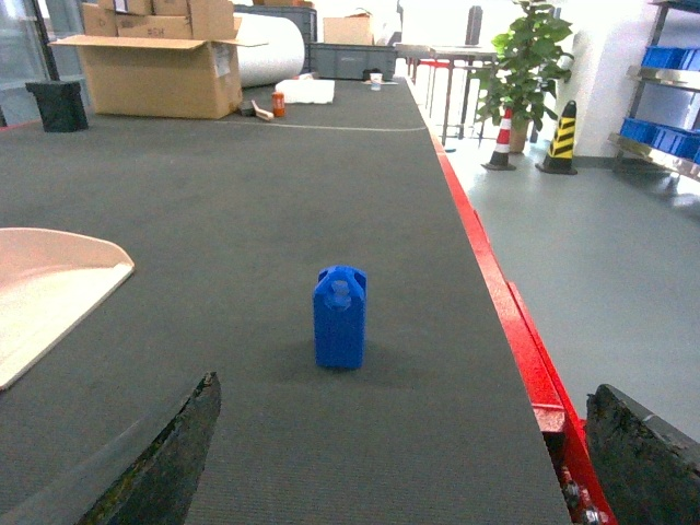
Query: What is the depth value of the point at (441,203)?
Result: 85.2 centimetres
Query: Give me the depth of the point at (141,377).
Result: 40.5 centimetres
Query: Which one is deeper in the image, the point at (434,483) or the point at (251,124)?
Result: the point at (251,124)
